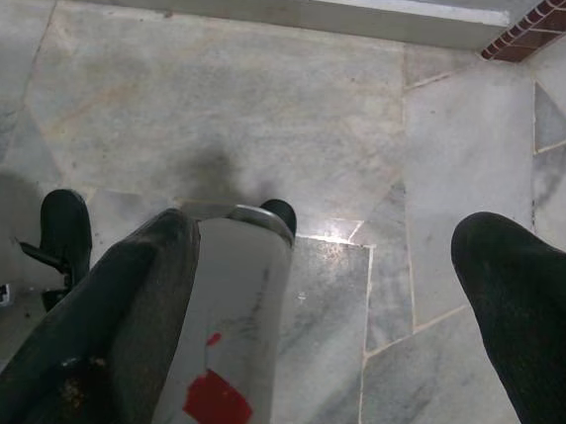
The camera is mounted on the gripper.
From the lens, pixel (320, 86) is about sixty-two centimetres away.
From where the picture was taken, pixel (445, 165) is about sixty-two centimetres away.
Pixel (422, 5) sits fifty-four centimetres from the camera.
